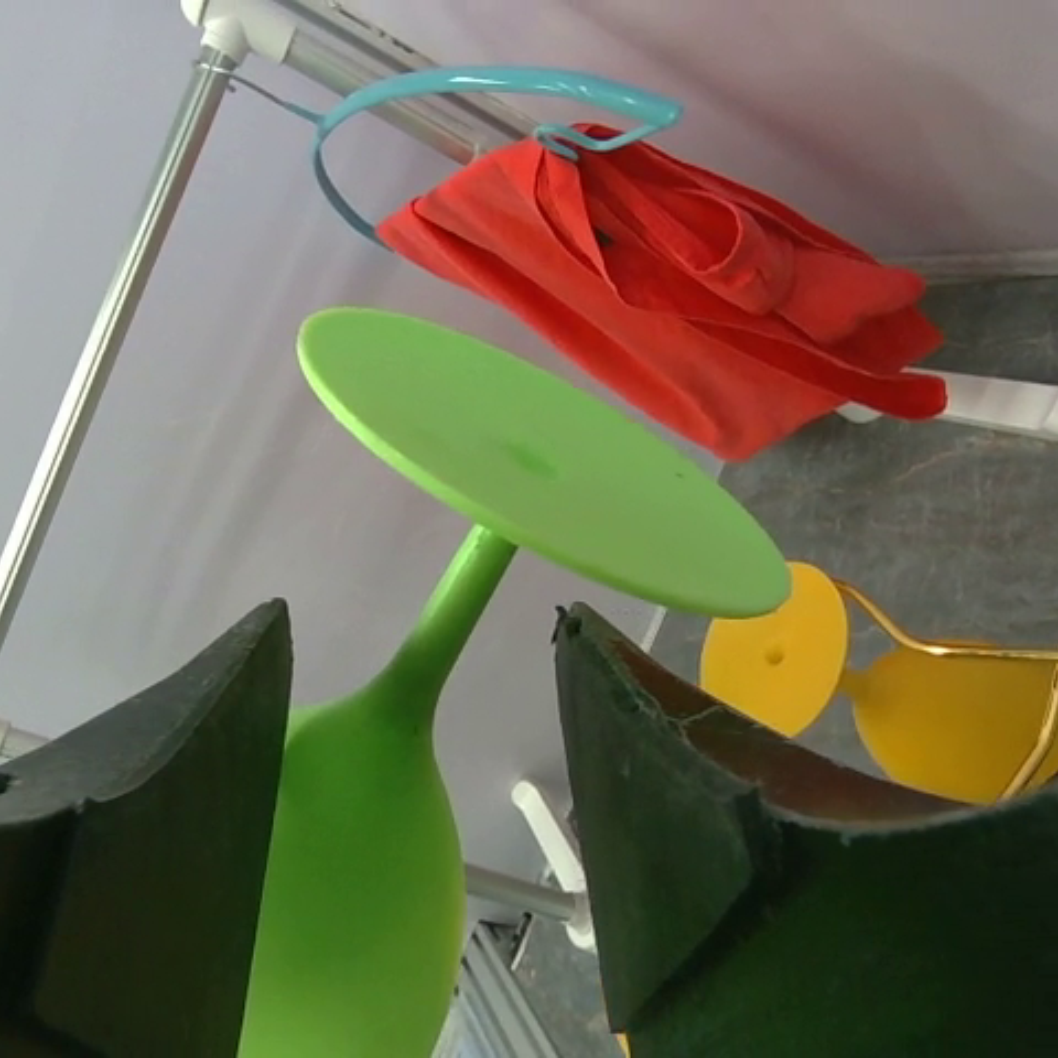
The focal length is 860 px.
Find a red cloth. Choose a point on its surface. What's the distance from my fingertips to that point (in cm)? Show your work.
Where the fingertips would meet: pixel (421, 629), depth: about 14.9 cm
Red cloth: pixel (713, 307), depth: about 46.8 cm
Forward = object depth - fingertip depth = 46.8 - 14.9 = 31.9 cm
Right of the fingertips: about 15.5 cm
Down from the fingertips: about -13.9 cm
Straight-line distance = sqrt(forward^2 + right^2 + down^2) = sqrt(31.9^2 + 15.5^2 + (-13.9)^2) = 38.1 cm
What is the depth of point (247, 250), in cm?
71.7
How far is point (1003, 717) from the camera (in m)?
0.342
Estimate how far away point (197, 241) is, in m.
0.703
